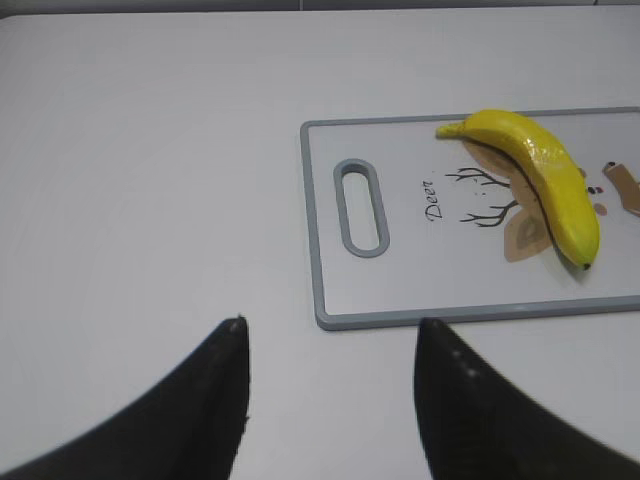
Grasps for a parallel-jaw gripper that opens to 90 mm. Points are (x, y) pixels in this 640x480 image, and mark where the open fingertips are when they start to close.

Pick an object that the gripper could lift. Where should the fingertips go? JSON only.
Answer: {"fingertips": [[514, 203], [580, 167]]}

